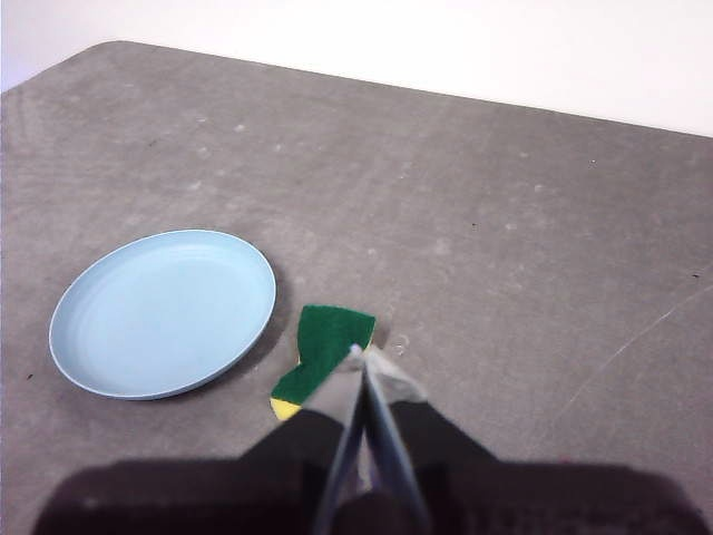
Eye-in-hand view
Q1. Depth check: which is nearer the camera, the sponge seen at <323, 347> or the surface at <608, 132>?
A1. Looks like the sponge seen at <323, 347>.

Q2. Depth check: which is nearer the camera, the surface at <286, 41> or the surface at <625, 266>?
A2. Looks like the surface at <625, 266>.

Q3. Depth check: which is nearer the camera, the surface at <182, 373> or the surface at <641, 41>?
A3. Looks like the surface at <182, 373>.

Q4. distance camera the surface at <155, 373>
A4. Looks like 17.1 inches.

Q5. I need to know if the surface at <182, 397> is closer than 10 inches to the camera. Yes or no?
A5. No

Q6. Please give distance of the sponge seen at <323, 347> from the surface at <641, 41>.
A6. That's roughly 22.5 inches.

